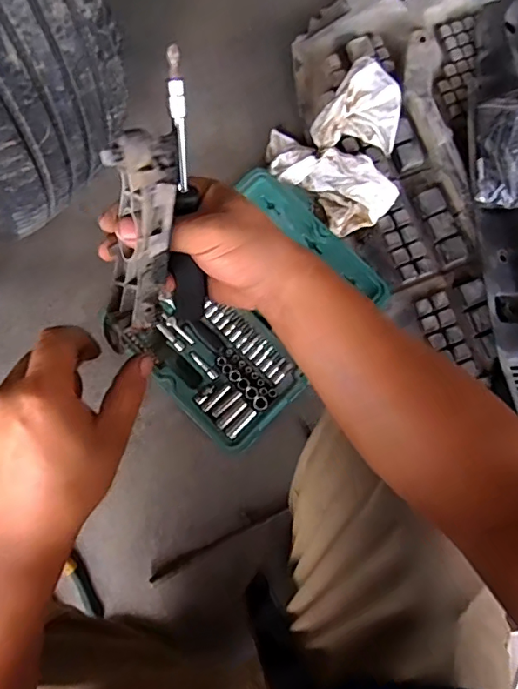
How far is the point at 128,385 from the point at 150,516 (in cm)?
47.5

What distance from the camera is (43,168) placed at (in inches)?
18.22

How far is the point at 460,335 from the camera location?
763 millimetres

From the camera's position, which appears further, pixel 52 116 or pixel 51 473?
pixel 52 116

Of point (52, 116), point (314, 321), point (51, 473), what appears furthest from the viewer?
point (52, 116)

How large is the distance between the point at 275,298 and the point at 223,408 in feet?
1.314

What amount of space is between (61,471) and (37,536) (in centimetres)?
3.3

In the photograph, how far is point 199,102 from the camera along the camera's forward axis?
0.853 meters

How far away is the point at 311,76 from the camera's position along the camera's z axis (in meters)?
0.830

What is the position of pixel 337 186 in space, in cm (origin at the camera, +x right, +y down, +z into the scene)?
(12.0, -24.1, 76.2)

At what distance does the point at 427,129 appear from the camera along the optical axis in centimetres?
80.8

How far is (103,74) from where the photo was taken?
0.450 metres

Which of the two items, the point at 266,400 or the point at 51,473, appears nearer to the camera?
the point at 51,473

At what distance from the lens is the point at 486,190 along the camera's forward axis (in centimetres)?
76.5

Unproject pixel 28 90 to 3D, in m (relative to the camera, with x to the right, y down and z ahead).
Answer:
(-0.183, -0.202, 0.392)

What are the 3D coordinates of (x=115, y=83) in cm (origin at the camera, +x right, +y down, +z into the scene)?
(-13.9, -25.2, 47.8)

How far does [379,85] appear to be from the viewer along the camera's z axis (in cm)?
78.3

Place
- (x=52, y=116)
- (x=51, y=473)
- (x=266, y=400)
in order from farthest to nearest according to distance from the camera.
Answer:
(x=266, y=400)
(x=52, y=116)
(x=51, y=473)

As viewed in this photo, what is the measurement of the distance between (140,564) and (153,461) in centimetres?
13.9

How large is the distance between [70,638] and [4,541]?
218 millimetres

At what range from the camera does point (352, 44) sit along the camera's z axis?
2.720ft

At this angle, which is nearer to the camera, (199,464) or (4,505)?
(4,505)

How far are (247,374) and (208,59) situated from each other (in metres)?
0.590
